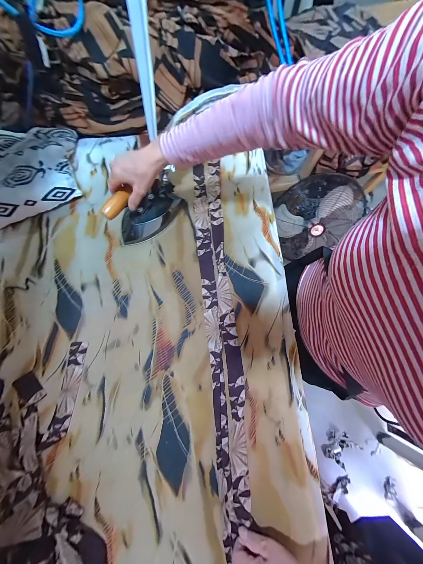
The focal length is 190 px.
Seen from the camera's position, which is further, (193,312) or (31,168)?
(31,168)

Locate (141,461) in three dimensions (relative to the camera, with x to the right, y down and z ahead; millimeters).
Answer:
(-138, 356, 381)

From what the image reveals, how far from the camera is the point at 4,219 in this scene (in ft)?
1.700

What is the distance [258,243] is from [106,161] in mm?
526

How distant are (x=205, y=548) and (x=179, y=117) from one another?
0.839 m

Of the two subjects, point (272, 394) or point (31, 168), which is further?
point (31, 168)

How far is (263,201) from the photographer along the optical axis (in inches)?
21.02

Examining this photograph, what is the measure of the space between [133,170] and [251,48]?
64.3cm

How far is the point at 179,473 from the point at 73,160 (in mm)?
863

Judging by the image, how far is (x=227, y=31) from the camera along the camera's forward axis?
583mm

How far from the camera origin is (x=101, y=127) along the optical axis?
0.595 meters

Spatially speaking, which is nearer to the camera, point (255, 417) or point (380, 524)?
point (255, 417)

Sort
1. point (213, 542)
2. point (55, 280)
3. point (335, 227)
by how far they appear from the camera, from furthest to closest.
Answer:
point (335, 227) → point (55, 280) → point (213, 542)

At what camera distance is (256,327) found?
1.423 ft

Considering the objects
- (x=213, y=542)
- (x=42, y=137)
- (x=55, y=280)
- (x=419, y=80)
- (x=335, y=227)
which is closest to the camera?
(x=419, y=80)

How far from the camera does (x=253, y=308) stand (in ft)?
1.485

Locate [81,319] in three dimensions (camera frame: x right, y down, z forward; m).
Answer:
(-0.309, 0.090, 0.460)

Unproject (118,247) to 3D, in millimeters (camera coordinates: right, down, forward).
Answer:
(-247, -93, 513)

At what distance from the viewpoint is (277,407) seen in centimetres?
39.6

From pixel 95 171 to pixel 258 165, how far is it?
0.484 meters

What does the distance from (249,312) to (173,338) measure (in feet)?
0.614

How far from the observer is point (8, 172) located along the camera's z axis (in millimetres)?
506

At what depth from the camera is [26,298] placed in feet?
1.565
